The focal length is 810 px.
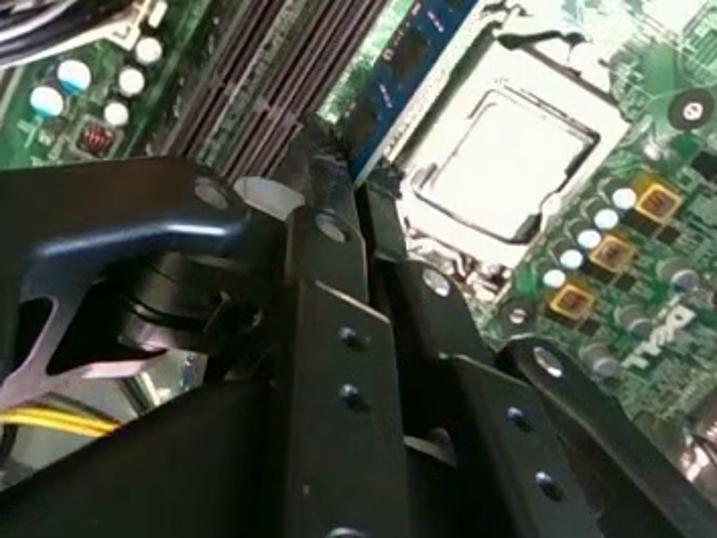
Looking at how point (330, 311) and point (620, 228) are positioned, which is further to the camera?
point (620, 228)

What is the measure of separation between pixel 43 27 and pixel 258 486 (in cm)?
9.8

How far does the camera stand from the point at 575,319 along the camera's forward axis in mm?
249

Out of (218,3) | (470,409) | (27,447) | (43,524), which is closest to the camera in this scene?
(43,524)

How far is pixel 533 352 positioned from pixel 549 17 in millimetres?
108

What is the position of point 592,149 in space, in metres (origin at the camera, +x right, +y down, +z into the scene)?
(0.060, -0.031, 0.215)

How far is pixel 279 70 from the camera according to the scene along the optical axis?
191 mm

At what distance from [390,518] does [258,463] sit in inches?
0.59

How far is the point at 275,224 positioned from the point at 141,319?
2.8cm

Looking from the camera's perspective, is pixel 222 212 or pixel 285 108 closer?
pixel 222 212

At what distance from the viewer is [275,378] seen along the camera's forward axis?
0.086 m

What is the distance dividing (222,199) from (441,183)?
10.9 cm

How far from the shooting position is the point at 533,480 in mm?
86

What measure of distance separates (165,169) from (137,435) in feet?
0.155

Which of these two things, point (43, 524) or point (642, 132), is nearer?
point (43, 524)

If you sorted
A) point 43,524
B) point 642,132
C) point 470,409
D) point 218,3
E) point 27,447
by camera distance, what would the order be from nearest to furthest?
point 43,524, point 470,409, point 218,3, point 642,132, point 27,447

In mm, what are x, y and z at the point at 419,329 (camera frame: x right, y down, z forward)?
(8, 8, 113)

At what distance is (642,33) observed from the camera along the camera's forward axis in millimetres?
205

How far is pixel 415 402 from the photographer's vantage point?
0.107 metres

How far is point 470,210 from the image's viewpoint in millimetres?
219

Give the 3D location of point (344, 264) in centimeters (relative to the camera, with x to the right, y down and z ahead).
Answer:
(-0.2, -0.1, 11.7)

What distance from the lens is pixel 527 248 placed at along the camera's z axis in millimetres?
228

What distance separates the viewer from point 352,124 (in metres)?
0.166
